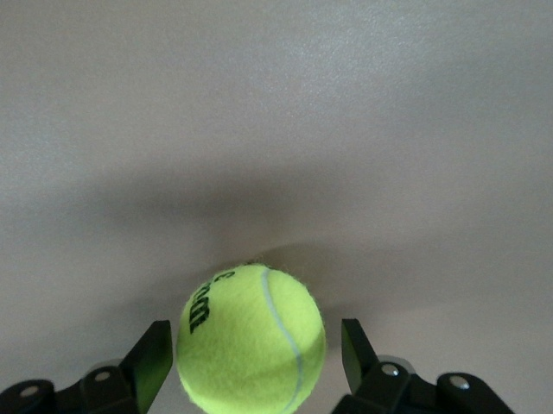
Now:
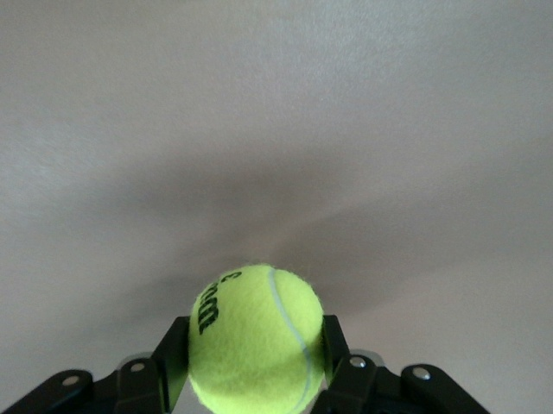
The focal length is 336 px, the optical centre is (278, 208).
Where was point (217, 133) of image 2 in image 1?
[179, 113]
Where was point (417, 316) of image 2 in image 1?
[396, 345]
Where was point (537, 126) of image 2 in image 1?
[542, 137]
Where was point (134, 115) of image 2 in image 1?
[83, 82]
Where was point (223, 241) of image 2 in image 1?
[178, 241]
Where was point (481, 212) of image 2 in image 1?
[475, 230]
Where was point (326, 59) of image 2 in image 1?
[311, 38]
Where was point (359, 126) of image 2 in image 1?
[344, 119]
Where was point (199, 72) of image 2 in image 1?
[163, 39]
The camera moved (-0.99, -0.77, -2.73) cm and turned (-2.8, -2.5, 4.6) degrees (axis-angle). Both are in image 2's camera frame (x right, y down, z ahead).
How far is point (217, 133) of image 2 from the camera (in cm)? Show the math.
Same point in image 1: (179, 113)
Lens distortion: small
With the camera's turn undone = (179, 113) rotated by (2.8, 2.5, -4.6) degrees = (185, 104)
Shift in x = 185 - 217 = -32 px
Pixels from centre = 185 - 278 = -93 px
Depth = (focal length * move right - pixels from centre * move ahead) / shift = (336 * (-0.99) - (-93) * (-2.73)) / (-32) = (-332.64 - 253.89) / (-32) = -586.53 / (-32) = 18.3 cm
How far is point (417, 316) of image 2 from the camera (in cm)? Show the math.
Same point in image 1: (396, 345)
Lens distortion: small
With the camera's turn undone = (396, 345) rotated by (2.8, 2.5, -4.6) degrees = (420, 318)
Shift in x = 420 - 417 = 3 px, too small to triangulate
Depth ≈ 21.7 cm
